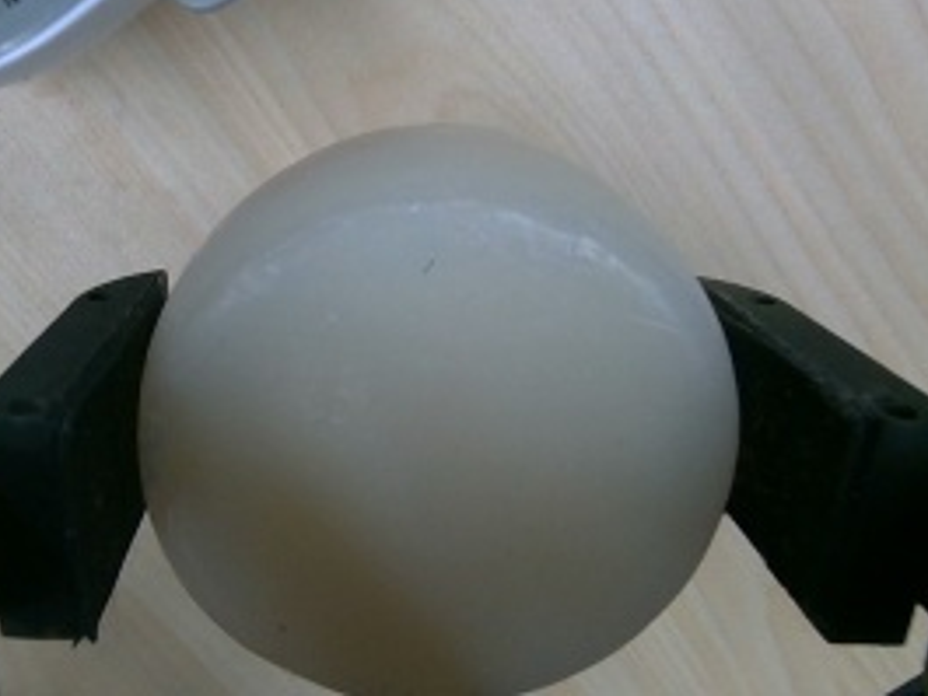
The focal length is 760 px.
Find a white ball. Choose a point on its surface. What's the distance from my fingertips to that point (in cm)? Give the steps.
Where the fingertips would meet: pixel (416, 320), depth ≈ 11.2 cm
White ball: pixel (442, 403), depth ≈ 7.4 cm
Ahead = object depth - fingertip depth = 7.4 - 11.2 = -3.8 cm
Right of the fingertips ≈ 0.0 cm
Down from the fingertips ≈ 0.6 cm
Straight-line distance = √(ahead² + right² + down²) = √((-3.8)² + 0.0² + 0.6²) = 3.8 cm
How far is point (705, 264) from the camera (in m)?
0.196
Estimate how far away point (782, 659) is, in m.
0.230
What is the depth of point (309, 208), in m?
0.073
